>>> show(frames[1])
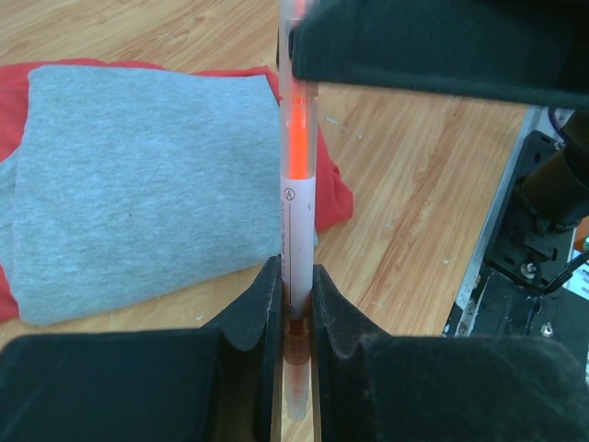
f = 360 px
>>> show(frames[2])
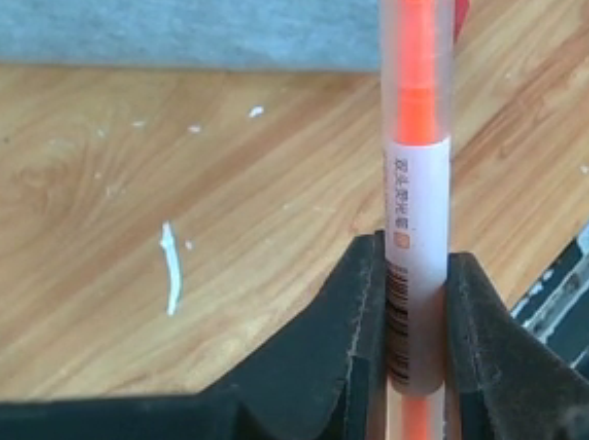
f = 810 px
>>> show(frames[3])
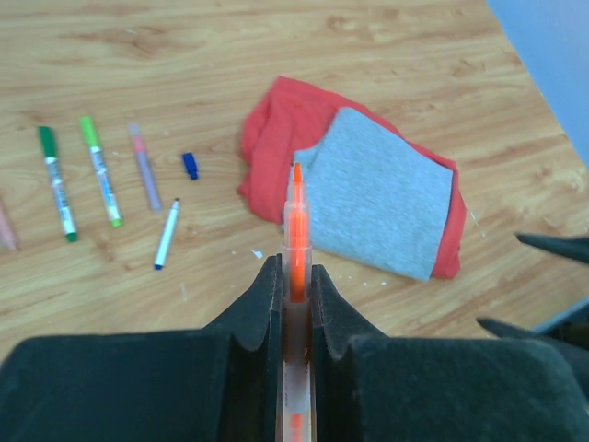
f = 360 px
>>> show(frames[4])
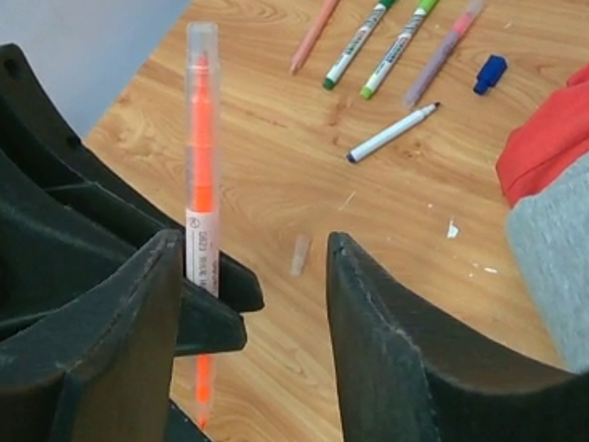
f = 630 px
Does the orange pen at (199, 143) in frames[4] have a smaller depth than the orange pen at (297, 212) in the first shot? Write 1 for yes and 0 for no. 0
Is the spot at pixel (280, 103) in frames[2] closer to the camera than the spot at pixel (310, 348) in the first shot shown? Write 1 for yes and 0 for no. 0
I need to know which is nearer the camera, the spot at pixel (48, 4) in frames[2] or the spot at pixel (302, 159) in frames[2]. the spot at pixel (48, 4) in frames[2]
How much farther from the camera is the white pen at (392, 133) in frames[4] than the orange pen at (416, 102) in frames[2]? 41.4 centimeters
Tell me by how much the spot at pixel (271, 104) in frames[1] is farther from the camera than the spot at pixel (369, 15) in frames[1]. 23.4 centimeters
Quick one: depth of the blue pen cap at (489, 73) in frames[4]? 49.3 centimeters
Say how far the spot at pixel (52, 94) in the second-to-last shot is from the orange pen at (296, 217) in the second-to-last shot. 45.8 centimeters
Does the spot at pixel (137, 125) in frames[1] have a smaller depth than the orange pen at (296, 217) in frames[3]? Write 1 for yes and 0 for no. 0
